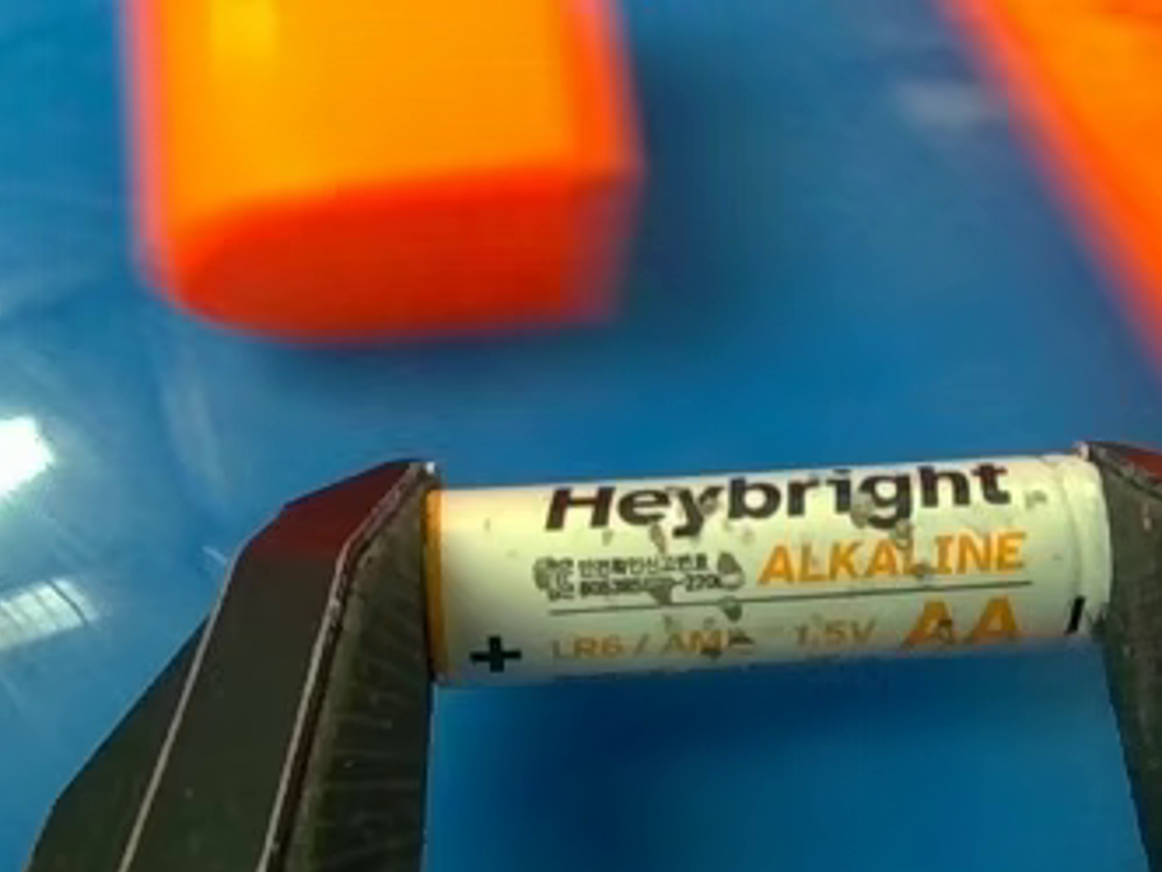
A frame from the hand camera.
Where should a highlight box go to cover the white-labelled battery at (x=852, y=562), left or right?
right

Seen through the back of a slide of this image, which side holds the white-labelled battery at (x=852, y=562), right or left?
left

